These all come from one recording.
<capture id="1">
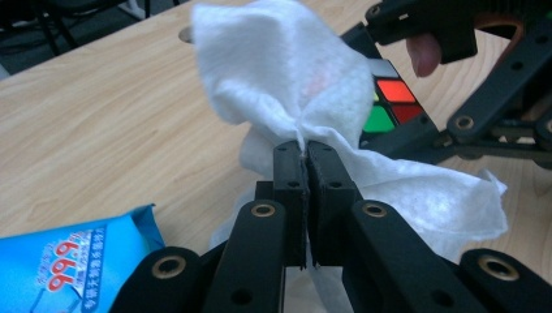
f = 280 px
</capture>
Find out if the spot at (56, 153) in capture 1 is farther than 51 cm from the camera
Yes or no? no
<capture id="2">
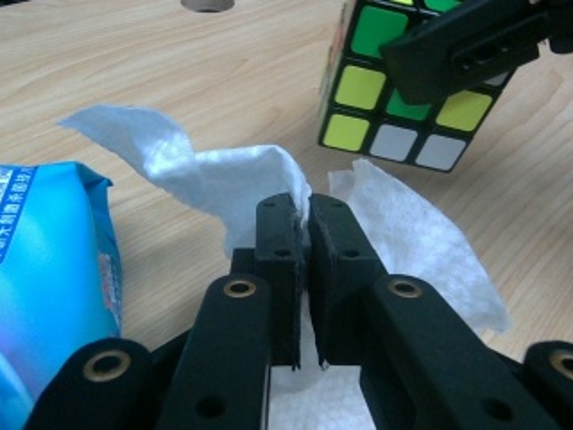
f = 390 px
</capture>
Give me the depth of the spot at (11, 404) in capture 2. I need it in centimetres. 7.9 cm
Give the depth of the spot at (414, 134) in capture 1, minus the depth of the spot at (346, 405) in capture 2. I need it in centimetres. -2.9 cm
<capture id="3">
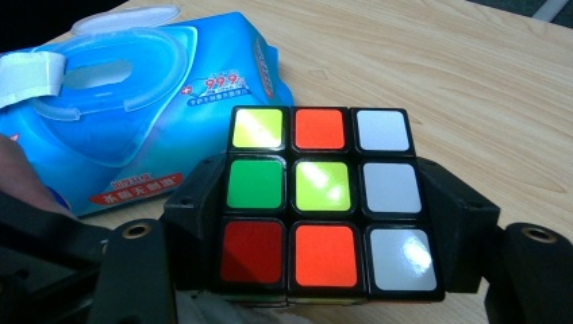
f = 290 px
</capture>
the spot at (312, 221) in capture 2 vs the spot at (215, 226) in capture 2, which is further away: the spot at (215, 226) in capture 2
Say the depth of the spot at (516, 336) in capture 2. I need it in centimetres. 16.8 cm
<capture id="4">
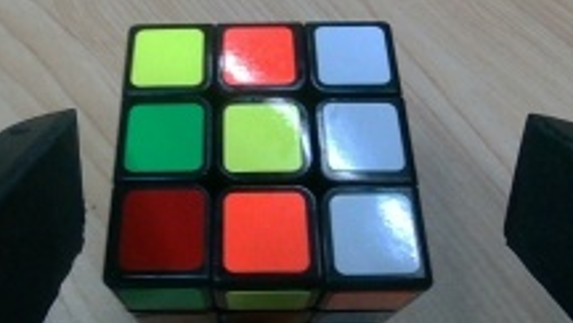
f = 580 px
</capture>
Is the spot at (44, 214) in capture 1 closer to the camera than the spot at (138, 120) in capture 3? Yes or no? no
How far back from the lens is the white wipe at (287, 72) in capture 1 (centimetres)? 9.8 cm
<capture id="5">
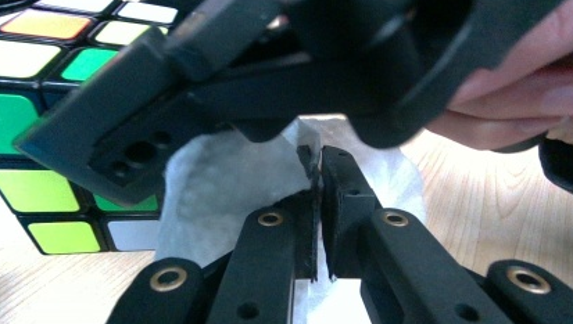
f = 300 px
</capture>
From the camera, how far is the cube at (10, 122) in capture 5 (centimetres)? 5.1 cm
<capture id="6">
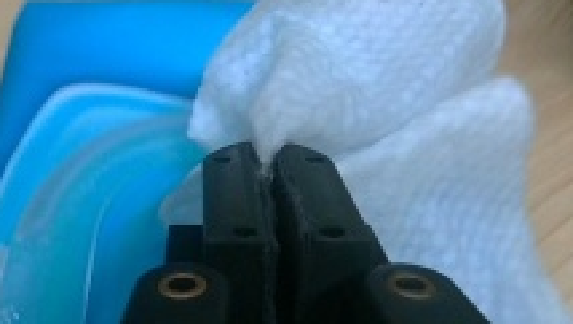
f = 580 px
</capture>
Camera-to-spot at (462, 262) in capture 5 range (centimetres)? 16.8 cm
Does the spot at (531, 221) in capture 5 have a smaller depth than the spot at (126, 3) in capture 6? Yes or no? no
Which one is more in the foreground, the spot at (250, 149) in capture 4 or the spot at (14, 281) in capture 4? the spot at (14, 281) in capture 4
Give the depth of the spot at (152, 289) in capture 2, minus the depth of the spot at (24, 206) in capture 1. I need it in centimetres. -4.5 cm
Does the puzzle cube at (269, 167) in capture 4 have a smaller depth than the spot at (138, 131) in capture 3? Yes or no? yes
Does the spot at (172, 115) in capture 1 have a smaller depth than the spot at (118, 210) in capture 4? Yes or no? no
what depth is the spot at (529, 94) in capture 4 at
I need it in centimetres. 18.6 cm
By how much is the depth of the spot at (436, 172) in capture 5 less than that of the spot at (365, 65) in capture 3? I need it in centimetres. 6.5 cm
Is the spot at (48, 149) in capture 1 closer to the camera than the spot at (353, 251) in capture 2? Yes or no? no
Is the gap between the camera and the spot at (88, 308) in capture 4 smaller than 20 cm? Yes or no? yes
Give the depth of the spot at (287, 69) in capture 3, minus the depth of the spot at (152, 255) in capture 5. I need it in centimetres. 13.2 cm
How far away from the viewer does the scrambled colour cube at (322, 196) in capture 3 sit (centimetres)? 7.2 cm
